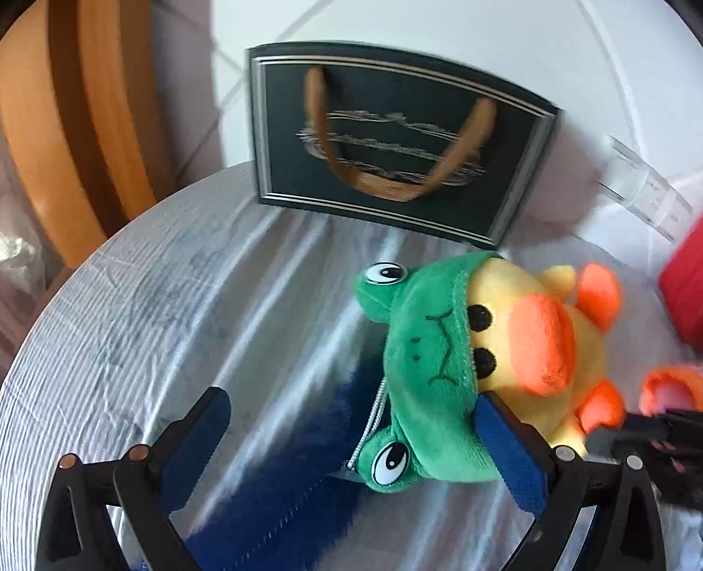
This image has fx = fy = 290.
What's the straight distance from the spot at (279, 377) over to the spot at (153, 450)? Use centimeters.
12.4

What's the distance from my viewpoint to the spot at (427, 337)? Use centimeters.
11.1

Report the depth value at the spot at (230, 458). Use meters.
0.141

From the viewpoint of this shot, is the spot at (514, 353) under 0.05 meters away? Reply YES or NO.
NO

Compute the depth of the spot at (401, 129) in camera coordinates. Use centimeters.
21.6

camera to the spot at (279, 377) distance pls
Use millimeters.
181

